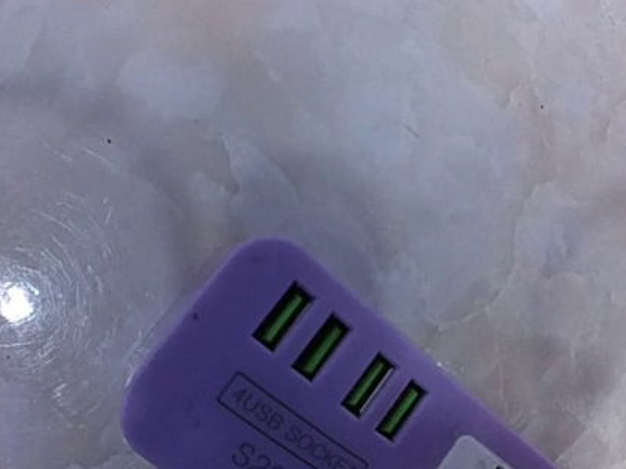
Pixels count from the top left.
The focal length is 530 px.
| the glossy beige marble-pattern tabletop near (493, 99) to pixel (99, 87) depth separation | 3.3 cm |
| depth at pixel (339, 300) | 9.9 cm |
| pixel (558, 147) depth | 15.7 cm |
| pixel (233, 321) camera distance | 9.2 cm |
